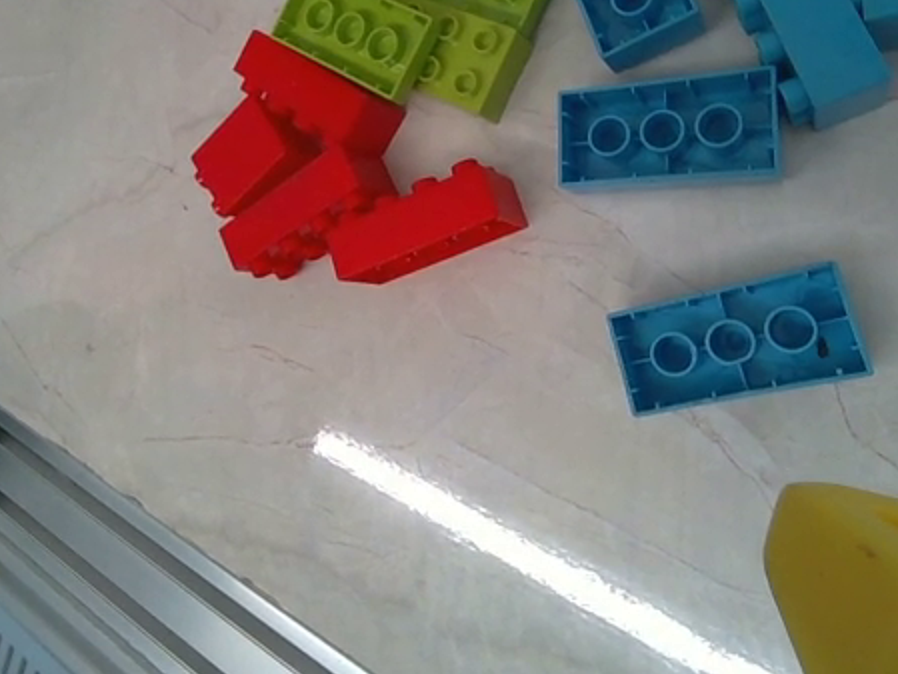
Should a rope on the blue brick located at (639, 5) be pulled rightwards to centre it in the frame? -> no
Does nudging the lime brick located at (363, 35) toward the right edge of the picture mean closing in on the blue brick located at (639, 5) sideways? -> yes
